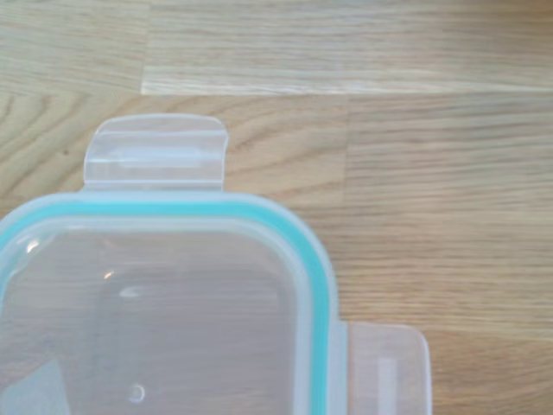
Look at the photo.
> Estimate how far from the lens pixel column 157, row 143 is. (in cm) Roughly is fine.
24
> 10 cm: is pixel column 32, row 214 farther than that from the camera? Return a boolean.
true
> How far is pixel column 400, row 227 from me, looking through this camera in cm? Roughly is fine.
22
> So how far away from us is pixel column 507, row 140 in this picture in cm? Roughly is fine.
22
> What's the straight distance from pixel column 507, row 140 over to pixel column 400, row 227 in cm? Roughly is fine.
6
